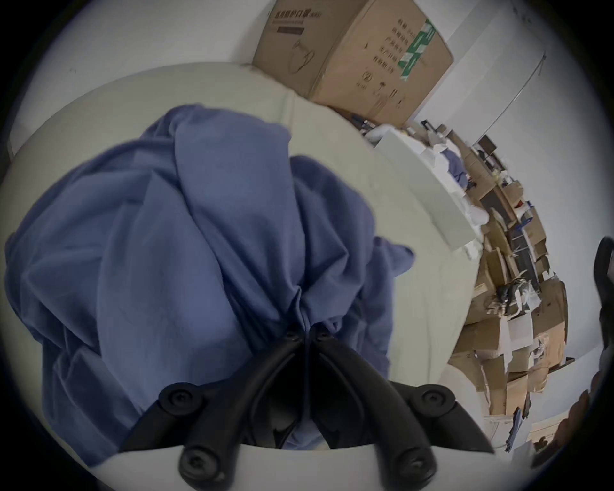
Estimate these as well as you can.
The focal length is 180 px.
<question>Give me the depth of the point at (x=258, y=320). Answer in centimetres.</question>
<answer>10.2 cm</answer>
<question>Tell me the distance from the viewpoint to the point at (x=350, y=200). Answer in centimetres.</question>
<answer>13.2 cm</answer>
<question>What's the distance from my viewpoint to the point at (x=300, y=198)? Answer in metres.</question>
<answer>0.135 m</answer>
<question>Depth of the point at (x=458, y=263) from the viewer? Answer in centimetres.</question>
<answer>26.8 cm</answer>
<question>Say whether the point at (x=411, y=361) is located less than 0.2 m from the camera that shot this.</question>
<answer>yes</answer>
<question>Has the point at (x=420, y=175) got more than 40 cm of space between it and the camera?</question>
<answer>no</answer>
